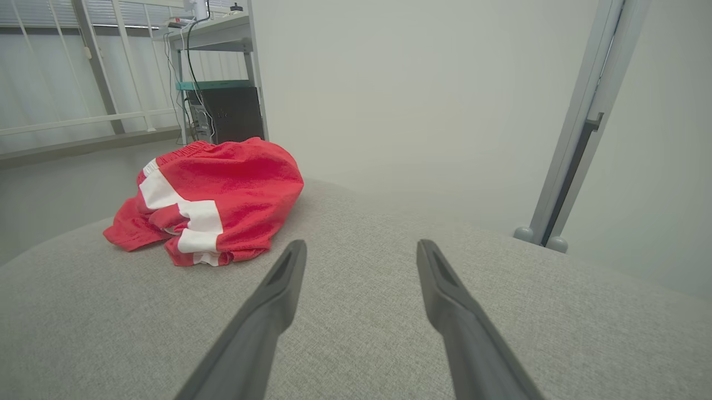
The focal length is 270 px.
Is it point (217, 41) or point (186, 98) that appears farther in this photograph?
point (186, 98)

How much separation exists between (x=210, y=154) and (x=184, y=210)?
0.353ft

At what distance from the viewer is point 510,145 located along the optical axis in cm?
59.7

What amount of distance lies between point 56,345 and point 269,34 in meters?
1.007

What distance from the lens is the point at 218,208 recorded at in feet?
0.937

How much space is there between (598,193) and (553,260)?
0.340 meters

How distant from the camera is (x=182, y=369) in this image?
18.8 centimetres

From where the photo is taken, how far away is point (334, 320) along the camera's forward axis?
218mm

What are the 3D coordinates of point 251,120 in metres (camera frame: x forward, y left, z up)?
(1.922, 0.739, 0.717)

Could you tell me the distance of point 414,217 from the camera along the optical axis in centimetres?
40.2

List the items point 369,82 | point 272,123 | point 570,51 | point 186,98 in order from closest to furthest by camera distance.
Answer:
1. point 570,51
2. point 369,82
3. point 272,123
4. point 186,98

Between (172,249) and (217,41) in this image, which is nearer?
(172,249)

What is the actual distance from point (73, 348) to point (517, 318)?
1.173 ft

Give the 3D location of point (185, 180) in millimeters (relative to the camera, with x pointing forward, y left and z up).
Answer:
(326, 205, 51)

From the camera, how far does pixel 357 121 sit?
2.679 feet

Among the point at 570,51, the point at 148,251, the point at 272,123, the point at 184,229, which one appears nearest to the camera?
the point at 184,229

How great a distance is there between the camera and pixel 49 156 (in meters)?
1.138

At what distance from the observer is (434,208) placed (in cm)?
75.4

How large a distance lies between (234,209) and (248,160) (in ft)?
0.287

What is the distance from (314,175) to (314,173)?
12 mm

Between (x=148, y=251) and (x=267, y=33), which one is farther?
(x=267, y=33)

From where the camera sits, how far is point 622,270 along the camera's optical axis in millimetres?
543

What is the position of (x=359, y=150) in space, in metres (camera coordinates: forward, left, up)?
(0.853, -0.009, 0.225)
